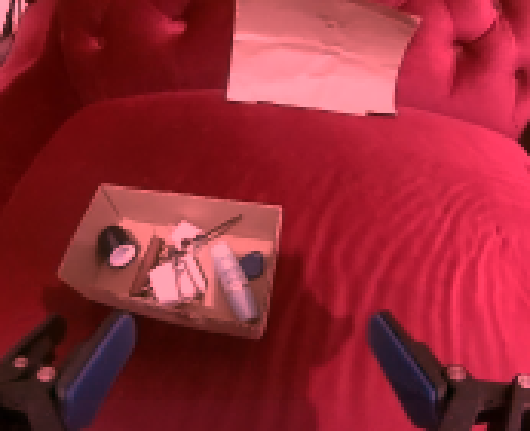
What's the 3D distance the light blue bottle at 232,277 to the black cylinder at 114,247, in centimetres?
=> 13
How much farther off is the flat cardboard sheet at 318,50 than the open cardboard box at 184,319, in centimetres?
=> 20
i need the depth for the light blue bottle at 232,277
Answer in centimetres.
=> 27
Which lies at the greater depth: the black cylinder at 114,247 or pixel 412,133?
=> pixel 412,133
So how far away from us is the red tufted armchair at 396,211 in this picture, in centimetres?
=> 34
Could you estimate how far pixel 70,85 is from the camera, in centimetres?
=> 49
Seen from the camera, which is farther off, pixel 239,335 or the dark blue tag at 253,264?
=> dark blue tag at 253,264
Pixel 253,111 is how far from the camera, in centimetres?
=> 45
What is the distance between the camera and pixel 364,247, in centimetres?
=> 32
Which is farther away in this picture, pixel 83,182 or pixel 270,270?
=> pixel 83,182
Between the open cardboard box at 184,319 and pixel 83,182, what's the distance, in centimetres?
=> 30
